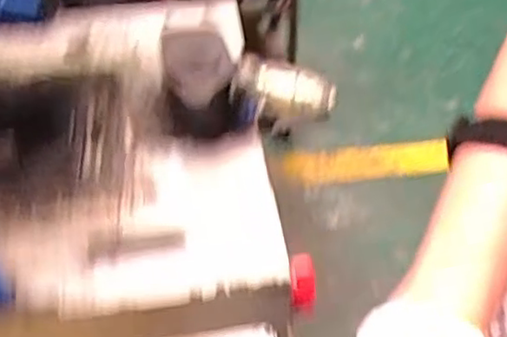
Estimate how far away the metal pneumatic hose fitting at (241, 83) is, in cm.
61.1
